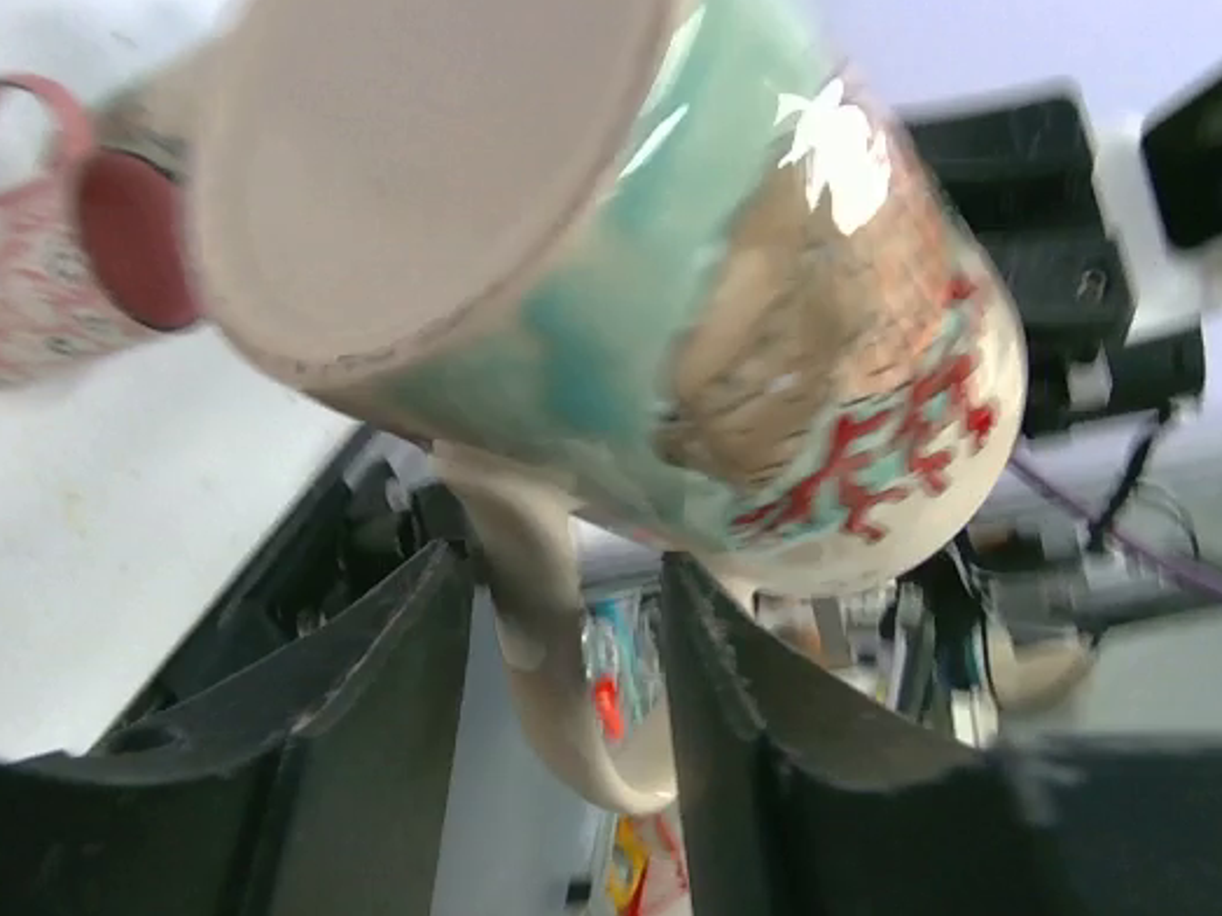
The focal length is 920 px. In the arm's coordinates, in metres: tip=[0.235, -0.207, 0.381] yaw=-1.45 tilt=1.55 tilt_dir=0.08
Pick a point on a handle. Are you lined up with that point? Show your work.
Handle: pixel (529, 590)
Going straight down, the gripper lands: left of the image
Gap right in the image: about -0.009 m (measured parallel to the ground, though from here the point appears right of the landing spot)
Gap up in the image: about -0.009 m
Image right, in the arm's axes = (cos(yaw), sin(yaw)) = (cos(-1.45), sin(-1.45)) = (0.121, -0.993)
Image up, in the arm's axes = (-sin(yaw), cos(yaw)) = (0.993, 0.121)
Move = gap right * image right + gap up * image up = -0.009 * (0.121, -0.993) + (-0.009) * (0.993, 0.121) = (-0.010, 0.008) m
Target = tip + move = (0.235, -0.207) + (-0.010, 0.008) = (0.225, -0.199) m
Distance to move = sqrt((-0.010)^2 + 0.008^2) = 0.013 m
Lined up (within 0.02 m)? 0.013 < 0.02, so yes
